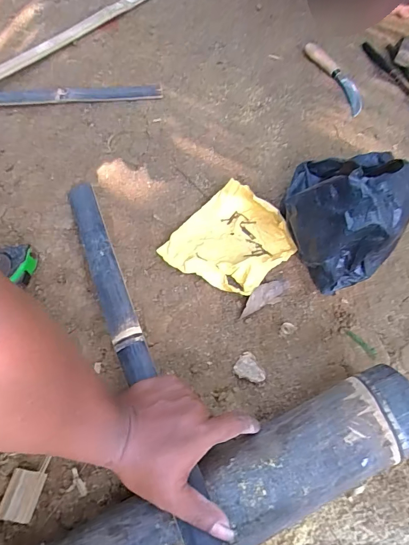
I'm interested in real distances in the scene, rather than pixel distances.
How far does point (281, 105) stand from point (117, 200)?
36.7cm

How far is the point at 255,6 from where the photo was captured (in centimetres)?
85.1

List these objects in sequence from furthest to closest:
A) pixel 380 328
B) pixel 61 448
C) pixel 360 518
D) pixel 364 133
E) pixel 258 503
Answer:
pixel 364 133 > pixel 380 328 > pixel 360 518 > pixel 258 503 > pixel 61 448

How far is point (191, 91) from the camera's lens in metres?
0.741

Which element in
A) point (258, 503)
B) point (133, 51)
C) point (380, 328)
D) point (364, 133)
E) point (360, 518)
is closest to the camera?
point (258, 503)

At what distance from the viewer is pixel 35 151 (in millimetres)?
657

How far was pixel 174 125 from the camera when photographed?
0.681 metres

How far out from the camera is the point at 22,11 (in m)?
0.810

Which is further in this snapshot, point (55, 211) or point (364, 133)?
point (364, 133)

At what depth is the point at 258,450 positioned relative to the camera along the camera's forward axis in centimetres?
36.8

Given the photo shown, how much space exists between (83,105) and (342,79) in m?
0.495

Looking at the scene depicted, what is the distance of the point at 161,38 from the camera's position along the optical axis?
0.818m

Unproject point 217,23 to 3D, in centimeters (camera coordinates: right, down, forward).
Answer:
(2.8, -55.1, 83.4)

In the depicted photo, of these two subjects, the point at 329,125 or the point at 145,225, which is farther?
the point at 329,125

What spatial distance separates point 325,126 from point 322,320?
14.41 inches

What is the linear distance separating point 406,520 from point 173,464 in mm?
280

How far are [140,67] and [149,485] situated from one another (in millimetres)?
752

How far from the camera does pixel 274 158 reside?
2.126ft

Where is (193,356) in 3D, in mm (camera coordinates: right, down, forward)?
(-14, 111, 498)

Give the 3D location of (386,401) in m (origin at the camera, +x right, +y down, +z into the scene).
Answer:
(0.180, 0.128, 0.373)

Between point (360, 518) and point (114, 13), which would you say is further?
point (114, 13)

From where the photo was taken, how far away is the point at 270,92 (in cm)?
73.2
